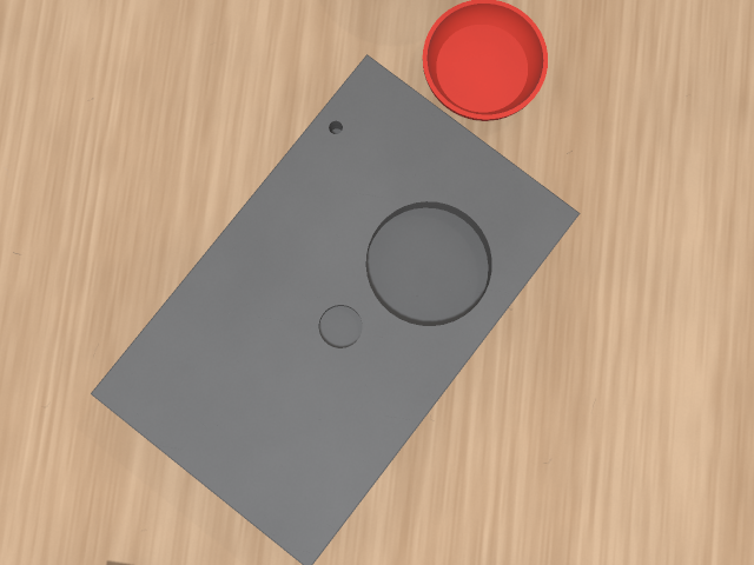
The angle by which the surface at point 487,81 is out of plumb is 90 deg.
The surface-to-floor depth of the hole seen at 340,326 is 4 mm.
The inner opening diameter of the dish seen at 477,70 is 49 mm.
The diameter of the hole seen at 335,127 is 5 mm.
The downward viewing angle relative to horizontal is 82 deg.
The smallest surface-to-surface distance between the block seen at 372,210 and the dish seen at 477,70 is 11 mm.
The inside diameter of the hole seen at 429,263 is 47 mm.
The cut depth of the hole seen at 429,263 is 11 mm.
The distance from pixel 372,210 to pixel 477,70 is 92 mm.
